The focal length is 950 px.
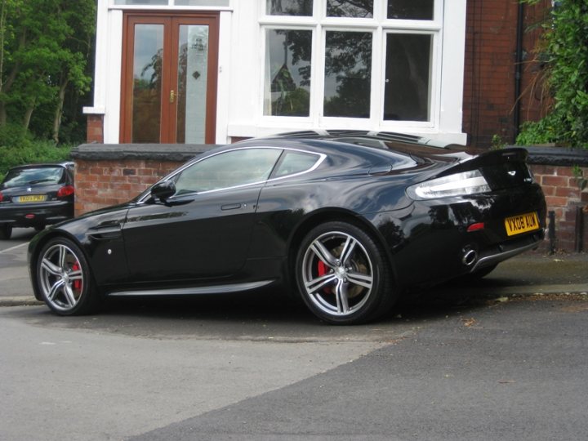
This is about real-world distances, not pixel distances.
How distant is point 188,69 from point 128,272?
6.80m

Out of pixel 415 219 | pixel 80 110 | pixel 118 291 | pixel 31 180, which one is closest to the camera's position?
pixel 415 219

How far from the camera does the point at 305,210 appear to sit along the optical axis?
7133 mm

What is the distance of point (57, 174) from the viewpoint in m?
20.0

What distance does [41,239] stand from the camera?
8695mm

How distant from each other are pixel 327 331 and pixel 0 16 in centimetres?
4372

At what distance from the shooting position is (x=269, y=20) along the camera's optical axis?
13984mm

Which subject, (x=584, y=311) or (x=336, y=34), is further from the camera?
(x=336, y=34)

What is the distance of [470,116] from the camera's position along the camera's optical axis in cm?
1390

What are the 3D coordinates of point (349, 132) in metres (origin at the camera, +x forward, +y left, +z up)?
(8.09, -0.47, 0.74)

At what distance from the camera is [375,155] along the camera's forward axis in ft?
23.8

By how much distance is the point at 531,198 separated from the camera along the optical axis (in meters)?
7.46

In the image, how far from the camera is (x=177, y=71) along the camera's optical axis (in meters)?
14.4

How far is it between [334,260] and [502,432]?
2.79 m

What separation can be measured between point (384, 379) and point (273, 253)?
2074mm

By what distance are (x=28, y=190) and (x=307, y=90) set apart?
26.3 feet

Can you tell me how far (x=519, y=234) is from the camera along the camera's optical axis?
7.28m

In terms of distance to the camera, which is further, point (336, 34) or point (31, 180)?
point (31, 180)

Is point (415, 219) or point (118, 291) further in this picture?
point (118, 291)

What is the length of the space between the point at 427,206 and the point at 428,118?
756cm

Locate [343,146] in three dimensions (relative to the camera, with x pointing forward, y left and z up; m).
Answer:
(7.46, -0.39, 0.58)

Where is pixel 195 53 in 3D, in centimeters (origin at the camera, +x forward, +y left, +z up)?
(1434, 148, 251)

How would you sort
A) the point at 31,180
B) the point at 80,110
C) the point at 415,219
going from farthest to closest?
the point at 80,110 > the point at 31,180 > the point at 415,219
